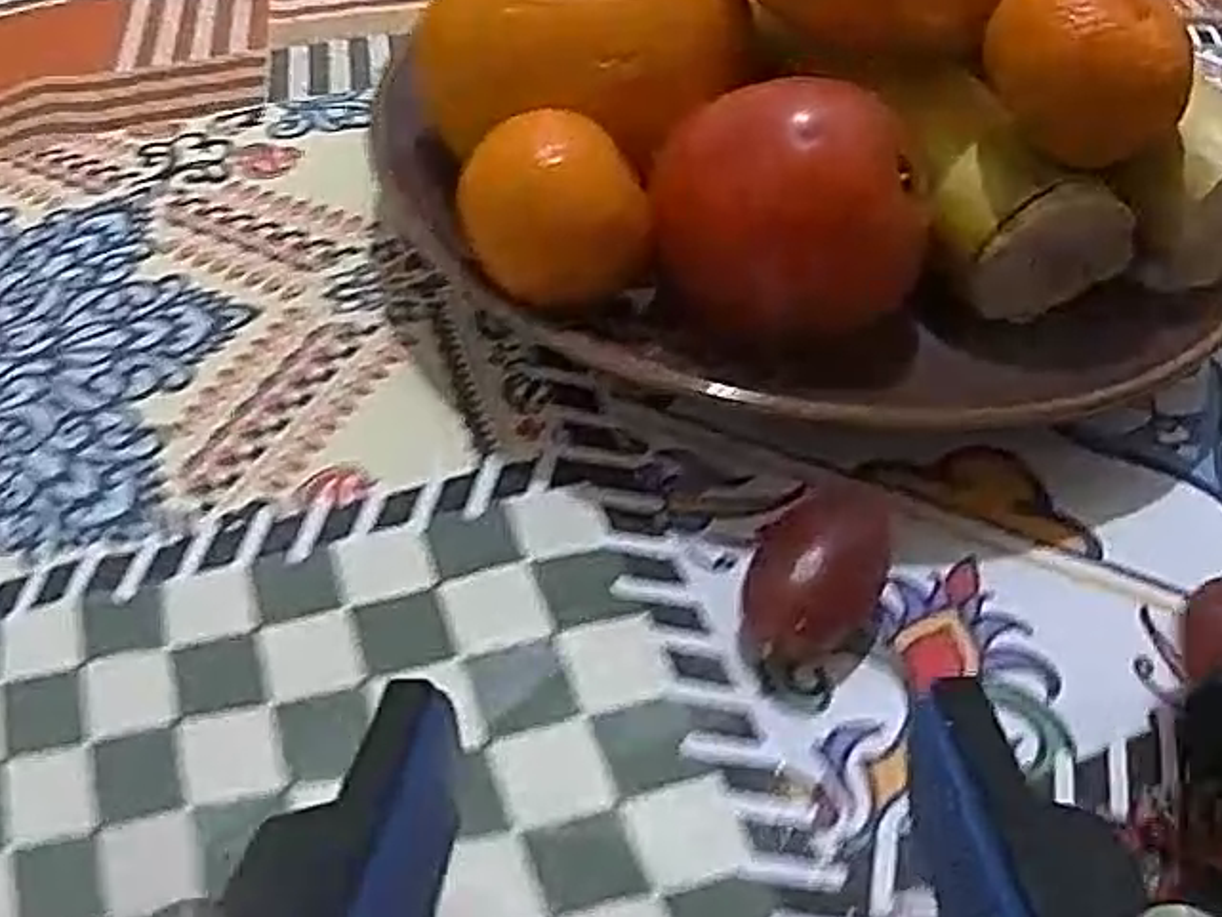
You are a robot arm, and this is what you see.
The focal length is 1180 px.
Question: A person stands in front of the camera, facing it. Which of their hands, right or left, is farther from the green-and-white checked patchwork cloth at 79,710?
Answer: left

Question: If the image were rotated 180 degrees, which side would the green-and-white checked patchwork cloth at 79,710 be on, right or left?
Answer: right

